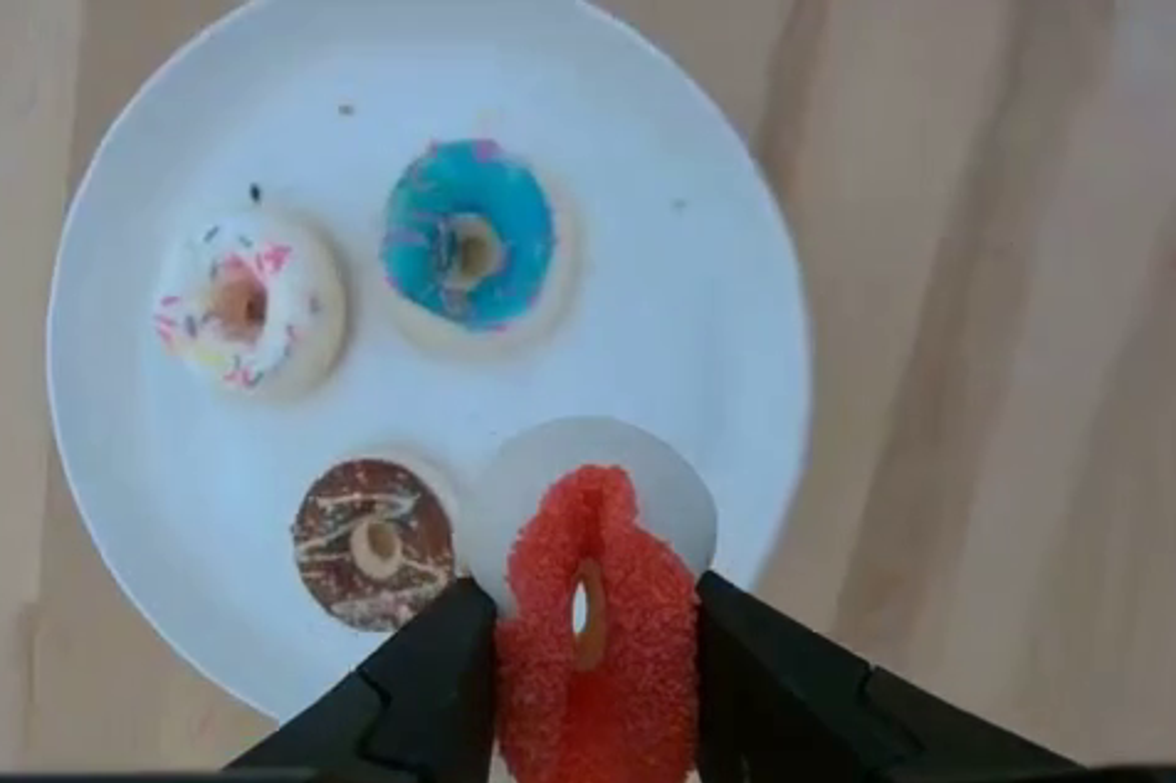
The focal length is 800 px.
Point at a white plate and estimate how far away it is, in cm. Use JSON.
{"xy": [744, 295], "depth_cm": 19.0}
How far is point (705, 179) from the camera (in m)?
0.188
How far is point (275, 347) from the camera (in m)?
0.202
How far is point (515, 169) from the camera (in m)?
0.187
